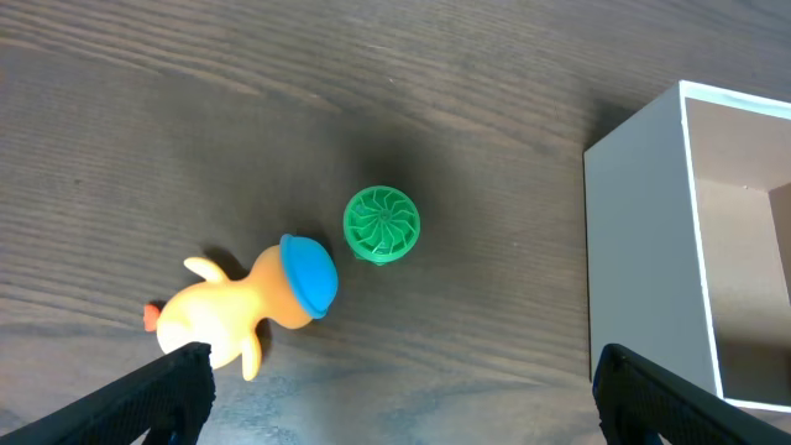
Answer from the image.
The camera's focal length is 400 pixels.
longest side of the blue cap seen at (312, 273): 47 millimetres.
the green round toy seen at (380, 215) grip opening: 51 millimetres.
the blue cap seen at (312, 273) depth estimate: 233 millimetres.
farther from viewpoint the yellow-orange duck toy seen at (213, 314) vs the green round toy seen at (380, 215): The green round toy.
